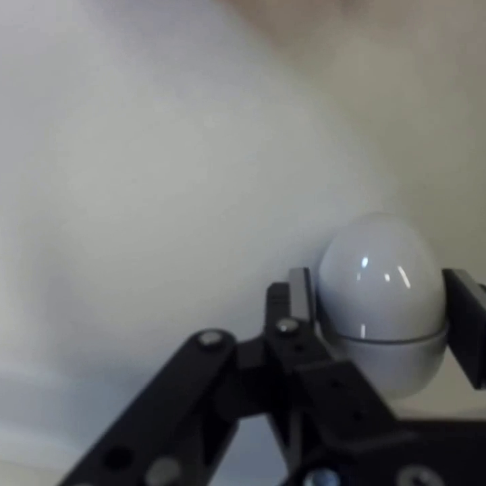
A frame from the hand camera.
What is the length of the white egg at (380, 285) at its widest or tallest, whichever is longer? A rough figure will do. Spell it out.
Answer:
Six centimetres
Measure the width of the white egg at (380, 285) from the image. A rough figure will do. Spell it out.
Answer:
Four centimetres
